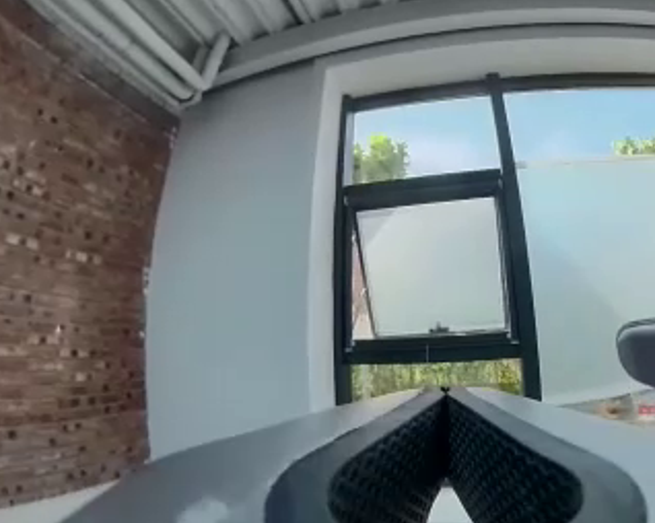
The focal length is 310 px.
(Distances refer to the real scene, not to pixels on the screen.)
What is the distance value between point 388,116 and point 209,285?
1434 millimetres

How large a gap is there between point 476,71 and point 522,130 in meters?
0.46

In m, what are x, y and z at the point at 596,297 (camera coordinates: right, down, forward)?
(1.260, 0.207, 1.124)

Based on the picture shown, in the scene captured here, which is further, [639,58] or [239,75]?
[239,75]

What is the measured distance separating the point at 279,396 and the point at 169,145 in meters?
1.75

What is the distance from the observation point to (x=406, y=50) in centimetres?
145.5

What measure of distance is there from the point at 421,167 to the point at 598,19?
4.419ft

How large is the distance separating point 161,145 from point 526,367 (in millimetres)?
2492

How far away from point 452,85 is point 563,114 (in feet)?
2.33

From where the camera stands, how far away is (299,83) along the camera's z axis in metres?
1.73

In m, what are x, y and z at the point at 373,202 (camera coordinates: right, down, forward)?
(0.242, -0.319, 1.675)

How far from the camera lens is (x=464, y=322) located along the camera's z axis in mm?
1649

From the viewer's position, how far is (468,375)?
55.31 inches

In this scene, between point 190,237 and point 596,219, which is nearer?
point 596,219

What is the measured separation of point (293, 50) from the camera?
5.481 ft

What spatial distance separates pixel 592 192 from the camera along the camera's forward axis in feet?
3.92

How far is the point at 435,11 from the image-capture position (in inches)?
50.88

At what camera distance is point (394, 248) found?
176.2cm

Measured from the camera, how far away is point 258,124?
5.867 ft

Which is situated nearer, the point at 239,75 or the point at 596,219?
the point at 596,219

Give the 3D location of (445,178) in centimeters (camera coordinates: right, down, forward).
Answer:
(59.7, -43.9, 149.9)
